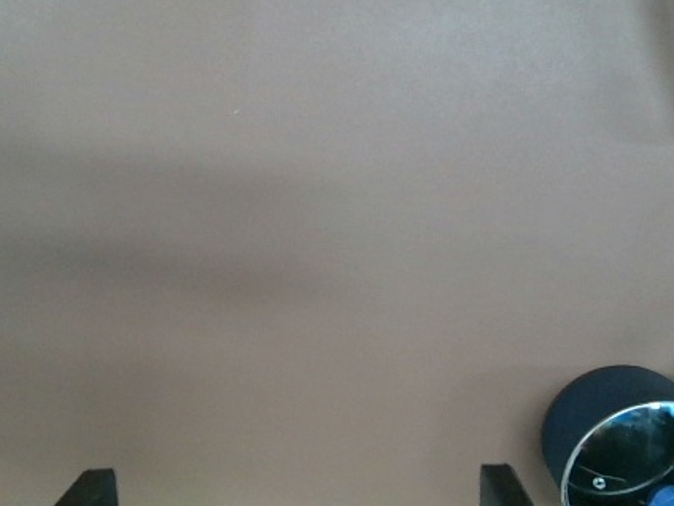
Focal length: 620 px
The distance from the camera to the spot at (x=10, y=467) is six hundred eighty-four millimetres.
The camera sees the spot at (x=291, y=172) at a depth of five hundred eighty-four millimetres.
Of the spot at (x=280, y=430) and the spot at (x=387, y=128), the camera is closer to the spot at (x=387, y=128).
The camera sees the spot at (x=161, y=229) at a depth of six hundred three millimetres.
The Euclidean distance from the spot at (x=291, y=172) to the spot at (x=387, y=128) measures ninety-nine millimetres.
